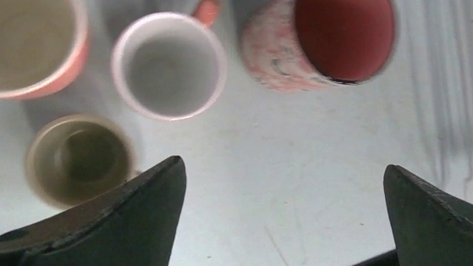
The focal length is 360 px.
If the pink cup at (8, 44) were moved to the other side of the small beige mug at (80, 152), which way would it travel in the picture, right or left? right
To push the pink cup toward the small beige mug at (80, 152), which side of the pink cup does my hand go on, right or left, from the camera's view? left
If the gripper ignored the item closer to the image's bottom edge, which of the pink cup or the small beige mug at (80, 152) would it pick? the pink cup
